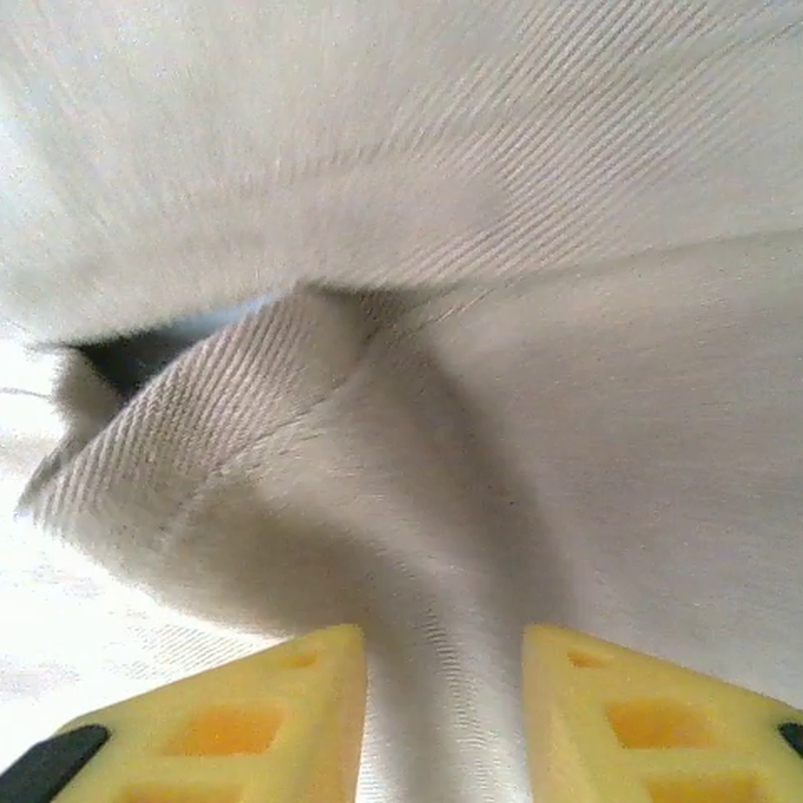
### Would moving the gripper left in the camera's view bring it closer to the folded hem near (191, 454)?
yes

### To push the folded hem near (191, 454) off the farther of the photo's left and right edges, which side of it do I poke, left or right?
left

